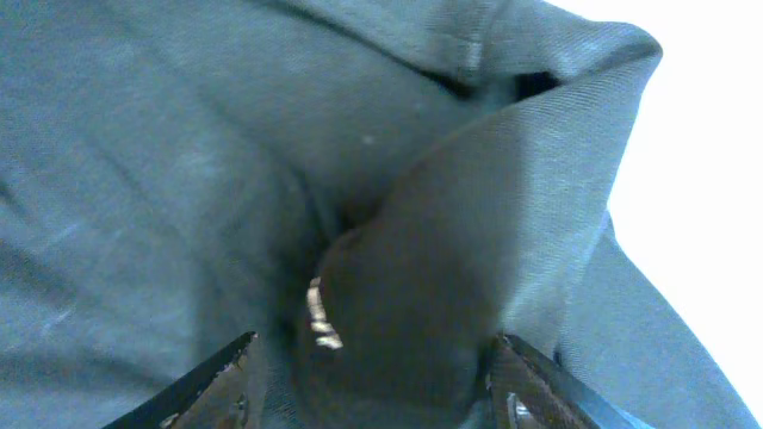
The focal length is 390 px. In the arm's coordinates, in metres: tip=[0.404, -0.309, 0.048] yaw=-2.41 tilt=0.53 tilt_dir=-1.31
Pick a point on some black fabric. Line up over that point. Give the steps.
Black fabric: at (231, 130)
Going straight down, the gripper lands at: (358, 331)
Error right in the picture ~ -0.040 m
Error up in the picture ~ 0.066 m
Picture right, in the arm's axes = (cos(yaw), sin(yaw)) = (cos(-2.41), sin(-2.41)) = (-0.744, -0.668)
Picture up, in the arm's axes = (-sin(yaw), cos(yaw)) = (0.668, -0.744)
Move = error right * picture right + error up * picture up = -0.040 * (-0.744, -0.668) + 0.066 * (0.668, -0.744) = (0.074, -0.022) m
Goal = tip + move = (0.404, -0.309) + (0.074, -0.022) = (0.478, -0.331) m
Distance to move = sqrt(0.074**2 + (-0.022)**2) = 0.077 m
Lined up already (within 0.02 m)? 0.077 >= 0.02, so no
